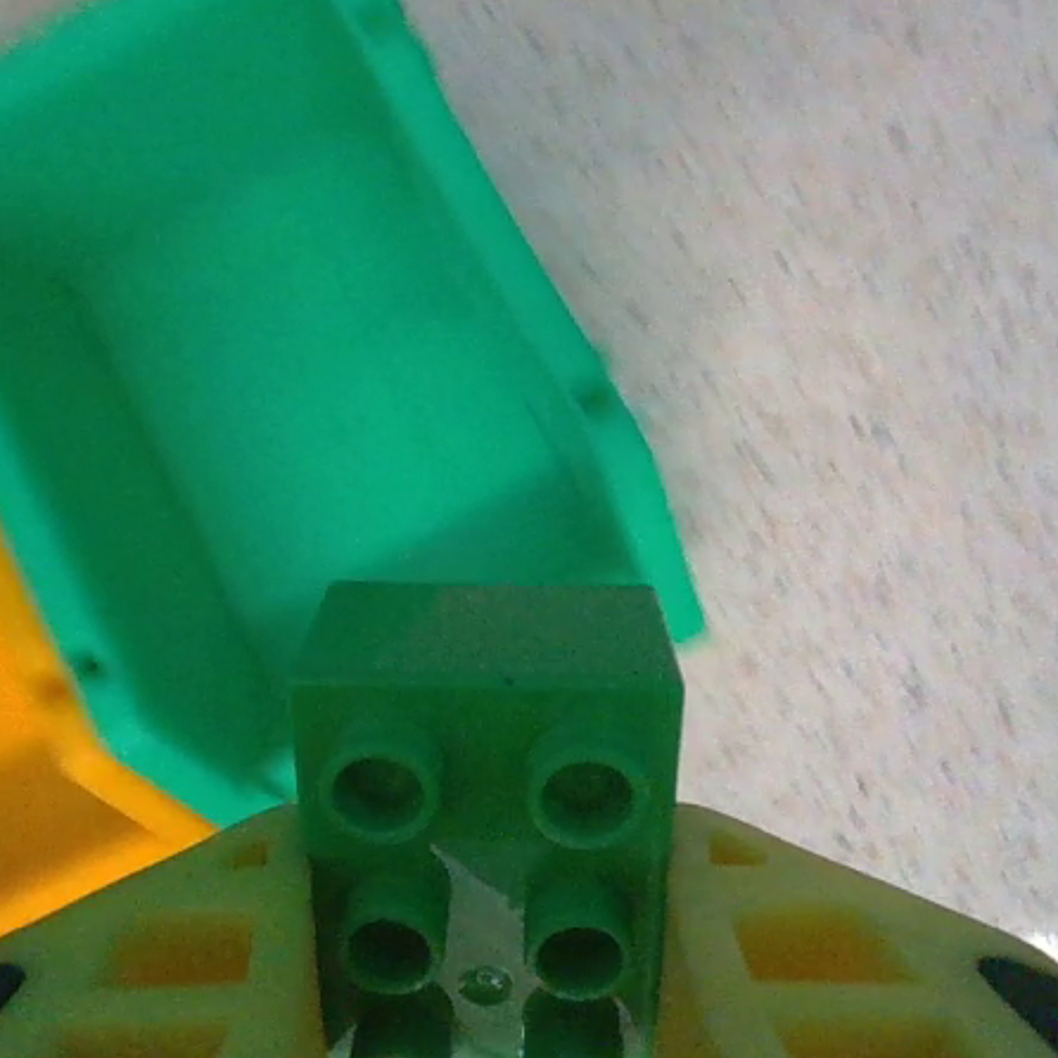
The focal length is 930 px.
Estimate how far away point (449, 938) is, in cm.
8.4
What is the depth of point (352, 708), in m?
0.076
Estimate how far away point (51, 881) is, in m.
0.219
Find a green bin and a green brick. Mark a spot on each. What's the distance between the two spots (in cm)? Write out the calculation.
Green bin: pixel (264, 392), depth ≈ 26.0 cm
Green brick: pixel (482, 750), depth ≈ 7.7 cm
Offset across the image ≈ 8.2 cm
Depth offset = 26.0 - 7.7 = 18.3 cm
Distance = √(offset across the image² + depth offset²) = √(8.2² + 18.3²) = 20.1 cm
